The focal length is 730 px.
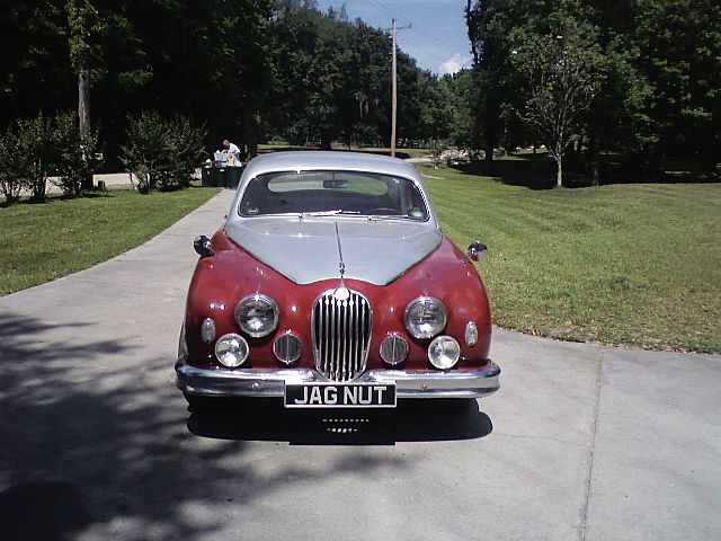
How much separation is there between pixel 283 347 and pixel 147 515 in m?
1.16

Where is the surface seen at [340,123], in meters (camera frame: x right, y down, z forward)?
(-1.95, -14.56, 72.75)

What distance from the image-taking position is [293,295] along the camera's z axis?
419cm

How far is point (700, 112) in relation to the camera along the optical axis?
111ft

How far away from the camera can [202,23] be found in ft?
114

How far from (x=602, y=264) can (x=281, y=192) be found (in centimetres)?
661

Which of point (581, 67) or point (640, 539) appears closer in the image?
point (640, 539)

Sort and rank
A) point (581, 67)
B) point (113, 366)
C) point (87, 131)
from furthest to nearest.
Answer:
1. point (581, 67)
2. point (87, 131)
3. point (113, 366)

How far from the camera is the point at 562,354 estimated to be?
643 centimetres

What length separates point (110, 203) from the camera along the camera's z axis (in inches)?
717

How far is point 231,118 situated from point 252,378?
131ft

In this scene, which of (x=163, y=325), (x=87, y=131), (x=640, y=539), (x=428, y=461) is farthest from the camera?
(x=87, y=131)

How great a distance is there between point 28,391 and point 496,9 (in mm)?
53699

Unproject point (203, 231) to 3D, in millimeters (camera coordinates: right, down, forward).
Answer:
(-2785, -689, 13016)

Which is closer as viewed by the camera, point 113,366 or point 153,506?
point 153,506

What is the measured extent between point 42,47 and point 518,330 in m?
26.6

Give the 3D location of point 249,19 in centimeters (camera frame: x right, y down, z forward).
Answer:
(-622, -1404, 4116)

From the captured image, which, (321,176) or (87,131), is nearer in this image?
(321,176)

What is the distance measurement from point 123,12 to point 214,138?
15.0 m

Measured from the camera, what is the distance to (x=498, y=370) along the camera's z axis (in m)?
4.41

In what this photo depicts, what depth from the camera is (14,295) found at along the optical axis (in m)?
7.77

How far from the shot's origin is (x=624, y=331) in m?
7.12

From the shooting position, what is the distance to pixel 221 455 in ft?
13.7
